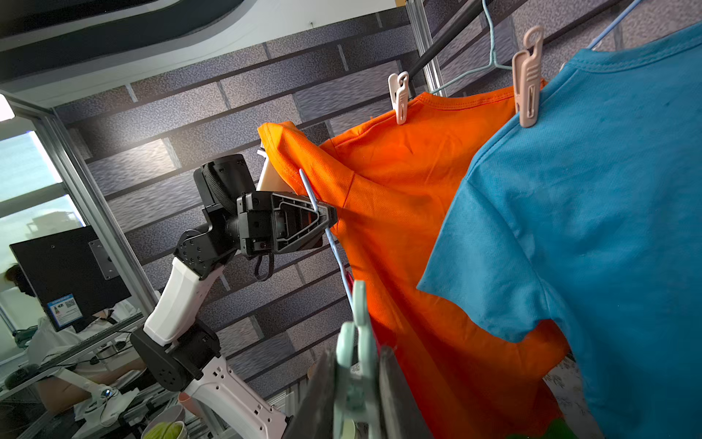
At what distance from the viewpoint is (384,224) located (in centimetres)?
30.4

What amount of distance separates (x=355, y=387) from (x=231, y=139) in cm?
74.1

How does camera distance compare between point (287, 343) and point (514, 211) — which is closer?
point (514, 211)

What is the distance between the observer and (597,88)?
214mm

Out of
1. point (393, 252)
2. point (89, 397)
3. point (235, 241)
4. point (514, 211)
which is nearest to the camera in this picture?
point (514, 211)

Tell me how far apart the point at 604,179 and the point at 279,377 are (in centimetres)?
89.9

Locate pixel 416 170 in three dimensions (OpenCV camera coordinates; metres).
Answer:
(0.084, -0.064, 0.333)

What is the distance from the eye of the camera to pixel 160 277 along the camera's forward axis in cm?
68.0

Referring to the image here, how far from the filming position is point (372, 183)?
30.1cm

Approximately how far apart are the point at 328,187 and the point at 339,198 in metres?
0.02

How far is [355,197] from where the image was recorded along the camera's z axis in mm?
293

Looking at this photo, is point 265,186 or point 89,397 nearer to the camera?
point 265,186

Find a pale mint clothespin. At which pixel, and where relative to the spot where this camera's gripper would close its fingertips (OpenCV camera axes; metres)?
(359, 333), offset (0.001, -0.012, -0.004)

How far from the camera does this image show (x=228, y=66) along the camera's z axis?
2.179 ft

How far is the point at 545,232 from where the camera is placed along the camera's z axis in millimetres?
262

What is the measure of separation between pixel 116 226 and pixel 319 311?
0.59 m

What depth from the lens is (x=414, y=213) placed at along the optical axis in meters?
0.31

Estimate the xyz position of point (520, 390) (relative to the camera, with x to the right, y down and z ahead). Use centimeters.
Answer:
(24.2, 22.9, 35.7)
